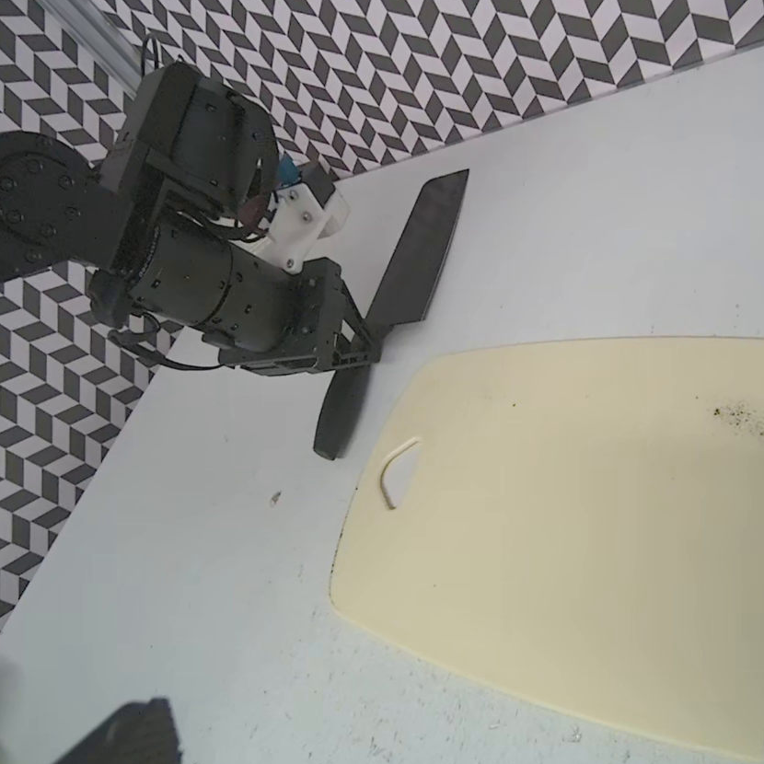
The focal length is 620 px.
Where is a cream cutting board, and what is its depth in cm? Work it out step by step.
Pixel: (618, 549)
Edges: (567, 711), (653, 337)
Size in the image = sqrt((653 - 567)^2 + (711 - 337)^2) = 384 px
Actual size ≈ 18.8 cm
Depth = focal length * actual size / size in the image = 620 * 18.8 / 384 = 30.4 cm
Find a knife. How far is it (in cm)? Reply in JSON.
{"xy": [415, 265], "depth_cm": 51.2}
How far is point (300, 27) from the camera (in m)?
0.618
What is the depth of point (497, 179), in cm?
52.6
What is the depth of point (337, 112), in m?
0.686
